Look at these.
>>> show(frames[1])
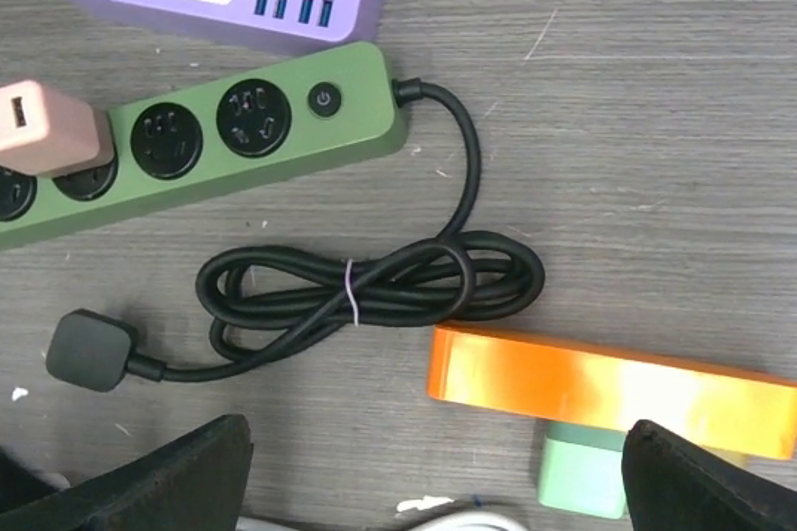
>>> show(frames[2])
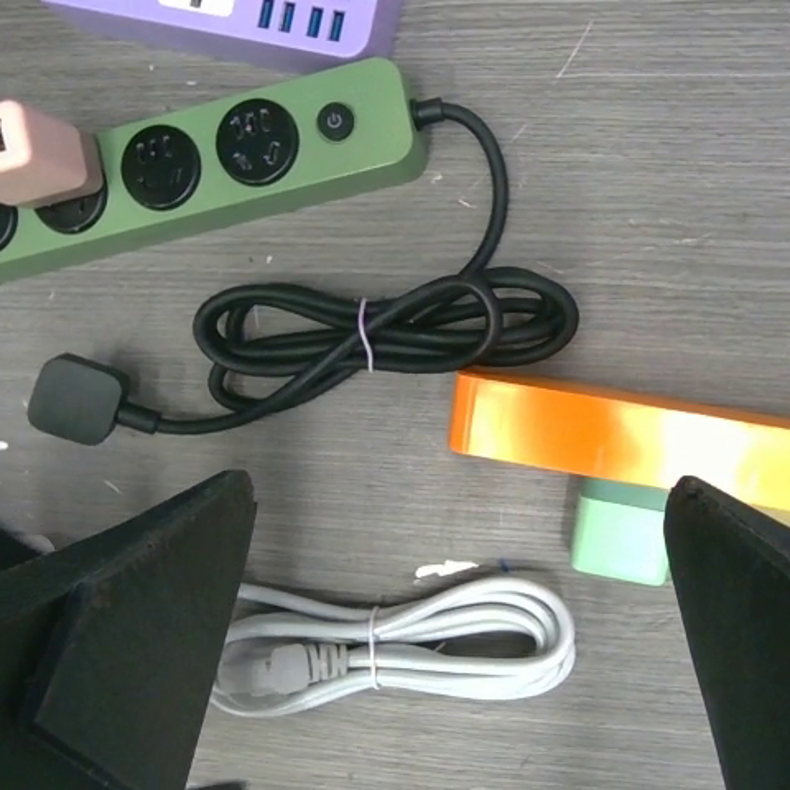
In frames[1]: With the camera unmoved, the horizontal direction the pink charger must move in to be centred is right.
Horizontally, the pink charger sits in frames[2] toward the left.
